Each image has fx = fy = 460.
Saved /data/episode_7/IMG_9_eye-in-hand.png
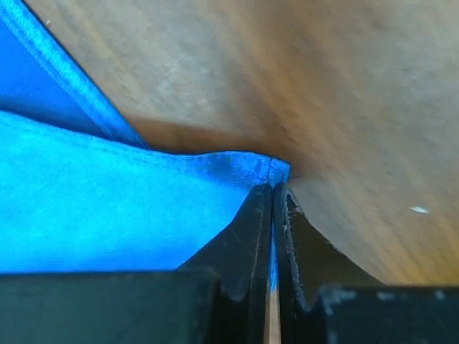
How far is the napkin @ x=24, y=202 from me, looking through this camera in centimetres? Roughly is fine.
About 17 centimeters from the camera.
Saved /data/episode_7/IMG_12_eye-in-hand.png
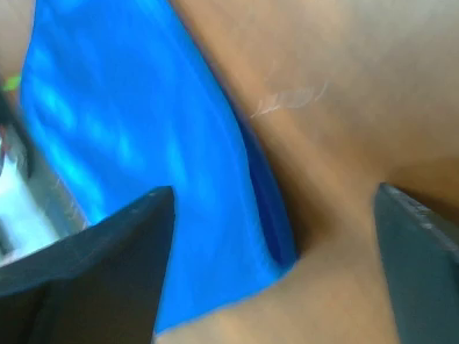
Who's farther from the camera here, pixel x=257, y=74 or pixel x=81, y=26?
pixel x=81, y=26
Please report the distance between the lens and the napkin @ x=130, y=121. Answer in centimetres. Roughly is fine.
That's 29 centimeters.
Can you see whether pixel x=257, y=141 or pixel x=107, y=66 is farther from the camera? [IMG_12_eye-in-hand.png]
That would be pixel x=107, y=66.
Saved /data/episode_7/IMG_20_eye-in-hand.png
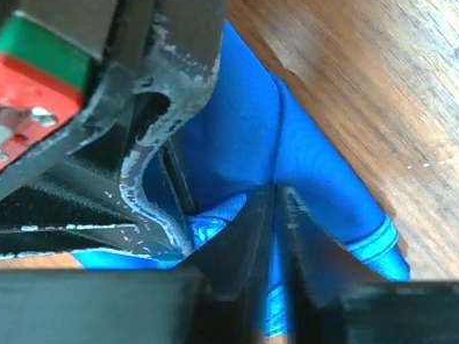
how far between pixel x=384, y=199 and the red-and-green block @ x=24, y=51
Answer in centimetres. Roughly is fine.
It's about 14 centimeters.
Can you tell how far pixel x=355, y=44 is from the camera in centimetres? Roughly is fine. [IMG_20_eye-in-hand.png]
About 13 centimeters from the camera.
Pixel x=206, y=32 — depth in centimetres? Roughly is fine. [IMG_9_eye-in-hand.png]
I'd say 13 centimeters.
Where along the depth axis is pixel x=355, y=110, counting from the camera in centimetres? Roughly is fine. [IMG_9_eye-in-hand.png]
Looks like 14 centimeters.
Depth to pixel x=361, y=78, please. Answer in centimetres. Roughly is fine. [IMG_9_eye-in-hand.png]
It's roughly 14 centimeters from the lens.
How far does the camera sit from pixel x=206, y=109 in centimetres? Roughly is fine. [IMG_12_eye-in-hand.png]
About 21 centimeters from the camera.
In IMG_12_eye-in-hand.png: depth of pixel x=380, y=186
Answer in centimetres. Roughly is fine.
The depth is 14 centimeters.
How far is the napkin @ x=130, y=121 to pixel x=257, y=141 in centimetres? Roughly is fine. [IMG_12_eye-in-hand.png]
Estimated: 12 centimeters.
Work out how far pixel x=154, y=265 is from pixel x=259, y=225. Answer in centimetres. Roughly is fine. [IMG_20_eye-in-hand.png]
7 centimeters
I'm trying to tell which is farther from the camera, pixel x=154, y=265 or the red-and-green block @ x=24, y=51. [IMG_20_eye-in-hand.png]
Pixel x=154, y=265, it's more distant.
